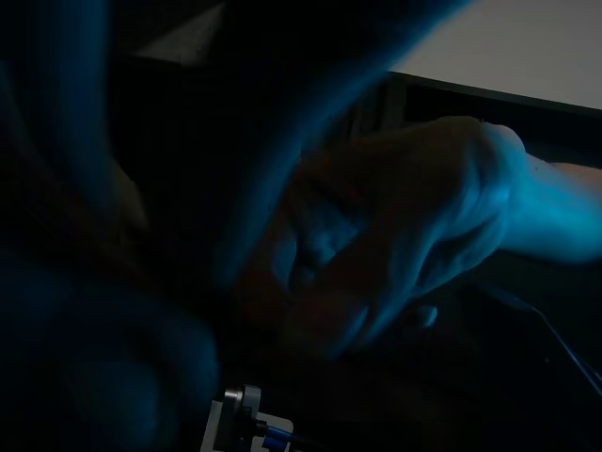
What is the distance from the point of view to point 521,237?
0.17 metres

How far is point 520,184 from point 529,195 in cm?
1.4

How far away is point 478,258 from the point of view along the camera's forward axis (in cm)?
14.9

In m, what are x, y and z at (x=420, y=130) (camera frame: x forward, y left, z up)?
(0.139, -0.041, 0.034)

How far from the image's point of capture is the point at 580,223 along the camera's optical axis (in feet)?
0.62

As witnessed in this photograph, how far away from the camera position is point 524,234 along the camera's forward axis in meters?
0.17

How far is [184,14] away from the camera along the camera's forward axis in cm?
30.6

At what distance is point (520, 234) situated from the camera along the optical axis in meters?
0.17

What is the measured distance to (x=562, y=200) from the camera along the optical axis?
0.18 m

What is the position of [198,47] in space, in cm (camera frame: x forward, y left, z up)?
(29.6, 8.2, 13.5)

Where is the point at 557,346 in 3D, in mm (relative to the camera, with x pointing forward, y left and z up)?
(96, -62, -30)

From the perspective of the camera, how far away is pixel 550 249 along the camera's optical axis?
19.1cm

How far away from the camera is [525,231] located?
6.75 inches
